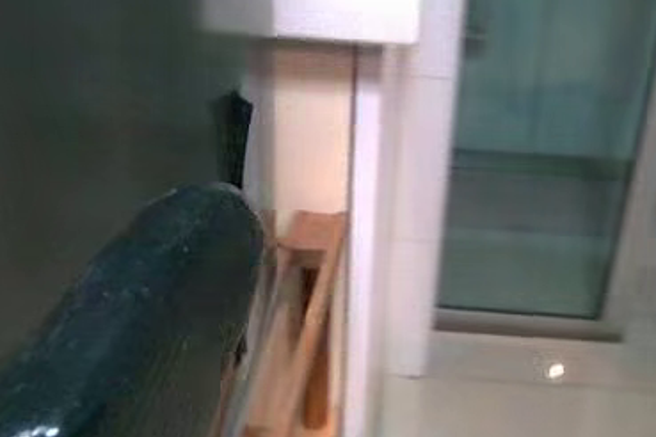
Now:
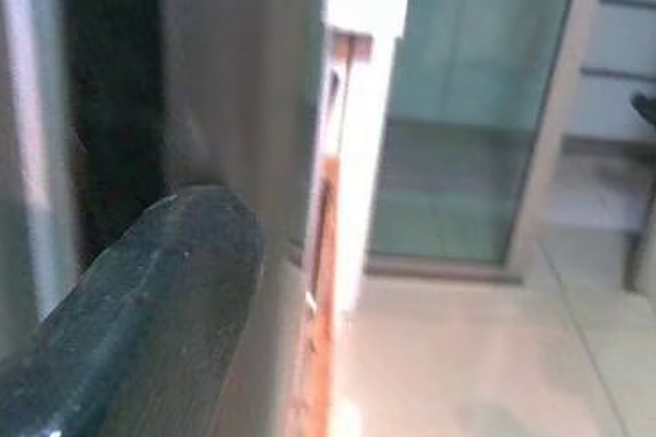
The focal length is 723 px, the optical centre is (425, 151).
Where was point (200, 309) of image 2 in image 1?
on the gripper
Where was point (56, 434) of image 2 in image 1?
on the gripper
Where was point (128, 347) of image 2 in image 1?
on the gripper
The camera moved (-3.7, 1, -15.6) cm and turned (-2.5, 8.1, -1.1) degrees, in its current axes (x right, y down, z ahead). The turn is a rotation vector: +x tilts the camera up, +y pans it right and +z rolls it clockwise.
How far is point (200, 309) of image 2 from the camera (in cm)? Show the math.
In image 1: it moves with the camera, so can't triangulate
Depth by eye ~ 7.8 cm
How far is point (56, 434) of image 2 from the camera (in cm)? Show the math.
In image 1: it moves with the camera, so can't triangulate
Depth by eye ~ 5.7 cm
